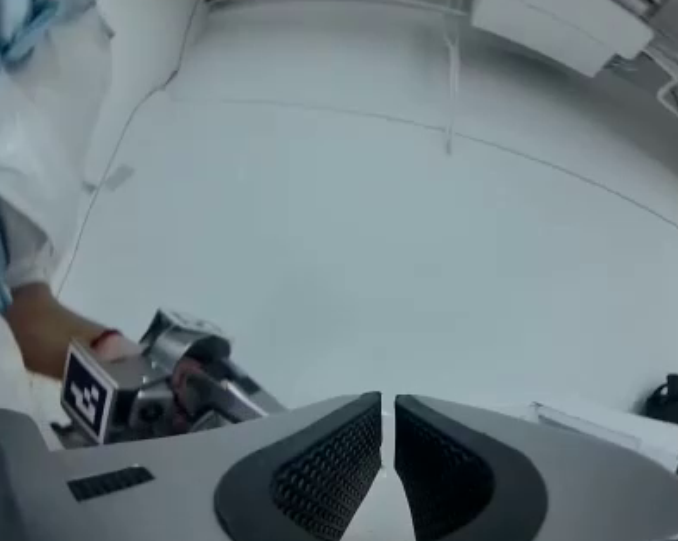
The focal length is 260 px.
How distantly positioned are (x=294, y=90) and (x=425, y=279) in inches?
47.58

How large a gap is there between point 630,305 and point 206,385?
1838 mm

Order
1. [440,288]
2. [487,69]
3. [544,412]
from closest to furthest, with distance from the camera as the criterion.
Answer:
[544,412] → [440,288] → [487,69]

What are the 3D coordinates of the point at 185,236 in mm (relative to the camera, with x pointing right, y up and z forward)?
(-728, 155, 1182)

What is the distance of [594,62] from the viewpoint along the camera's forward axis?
2.756ft

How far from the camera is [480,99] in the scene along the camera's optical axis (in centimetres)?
116.7

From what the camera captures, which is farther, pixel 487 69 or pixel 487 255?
pixel 487 69

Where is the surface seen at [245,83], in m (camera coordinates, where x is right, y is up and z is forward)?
(-0.570, 1.057, 1.309)

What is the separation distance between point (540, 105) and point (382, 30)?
43.71 inches

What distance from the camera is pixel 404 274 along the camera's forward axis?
1.055m

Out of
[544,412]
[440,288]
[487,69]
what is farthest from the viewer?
[487,69]

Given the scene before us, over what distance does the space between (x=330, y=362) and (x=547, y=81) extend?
214.6 cm

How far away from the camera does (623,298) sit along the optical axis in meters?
0.909

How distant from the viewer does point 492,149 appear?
1.111 metres

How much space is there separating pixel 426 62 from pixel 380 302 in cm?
140.0

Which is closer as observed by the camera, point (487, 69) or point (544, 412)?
point (544, 412)

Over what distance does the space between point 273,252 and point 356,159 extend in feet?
1.851

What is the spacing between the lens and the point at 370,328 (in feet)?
3.403

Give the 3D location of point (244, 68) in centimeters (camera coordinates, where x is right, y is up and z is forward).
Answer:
(-61.3, 119.7, 133.3)

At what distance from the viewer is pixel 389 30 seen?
50.76 inches

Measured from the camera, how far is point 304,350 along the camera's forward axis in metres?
1.051

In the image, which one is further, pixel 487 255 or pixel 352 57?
pixel 352 57

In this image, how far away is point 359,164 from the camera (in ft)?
3.791
